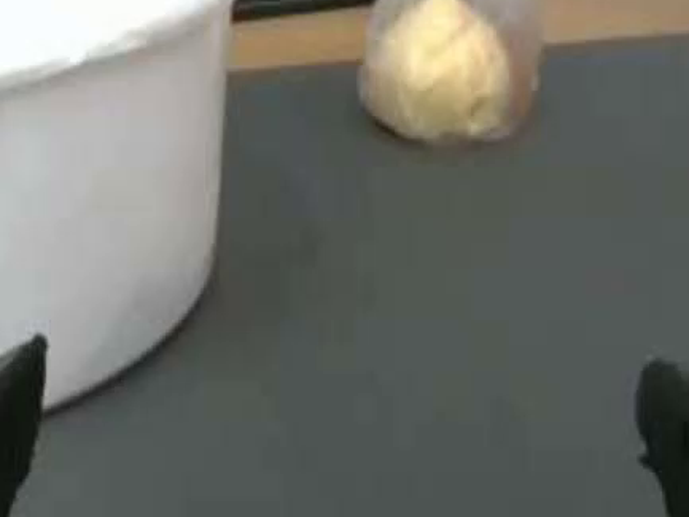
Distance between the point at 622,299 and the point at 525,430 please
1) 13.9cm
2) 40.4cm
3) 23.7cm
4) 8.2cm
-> 4
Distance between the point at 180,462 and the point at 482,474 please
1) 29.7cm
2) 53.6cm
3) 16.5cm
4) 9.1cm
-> 4
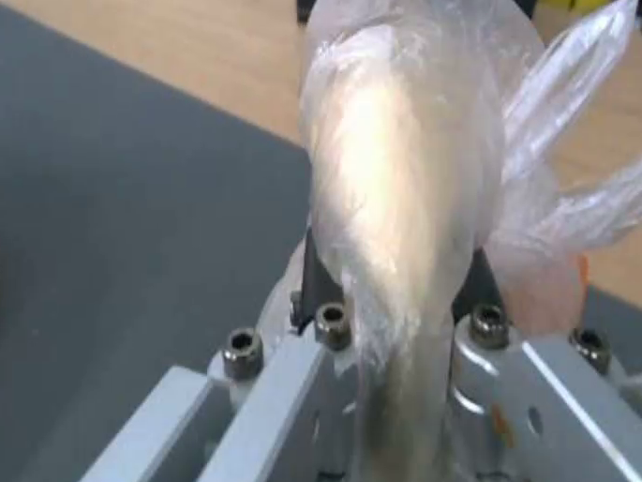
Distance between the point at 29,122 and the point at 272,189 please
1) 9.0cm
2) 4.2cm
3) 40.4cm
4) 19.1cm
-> 4
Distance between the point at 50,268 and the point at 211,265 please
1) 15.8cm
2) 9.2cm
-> 2
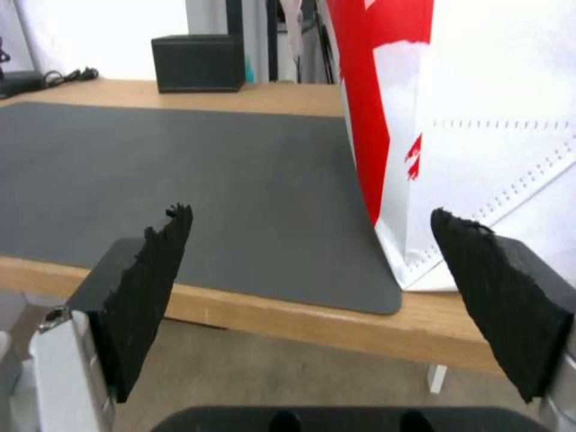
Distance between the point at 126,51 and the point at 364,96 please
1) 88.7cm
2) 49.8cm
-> 1
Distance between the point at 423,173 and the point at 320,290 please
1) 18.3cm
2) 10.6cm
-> 2
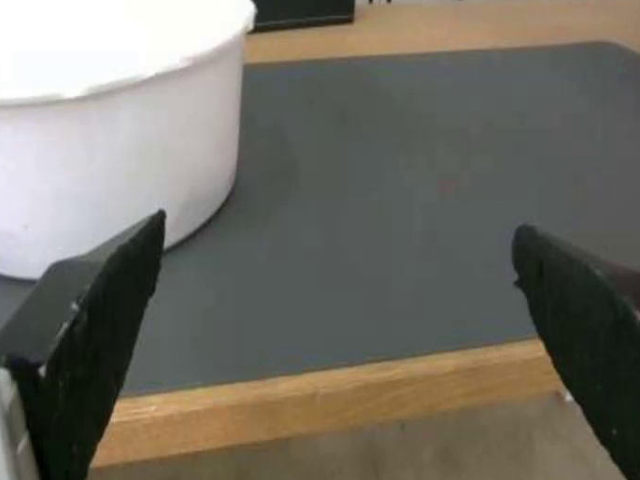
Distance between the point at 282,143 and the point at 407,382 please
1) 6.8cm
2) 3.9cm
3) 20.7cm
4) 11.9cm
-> 3
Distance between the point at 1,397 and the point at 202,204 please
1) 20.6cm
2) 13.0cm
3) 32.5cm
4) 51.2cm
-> 1
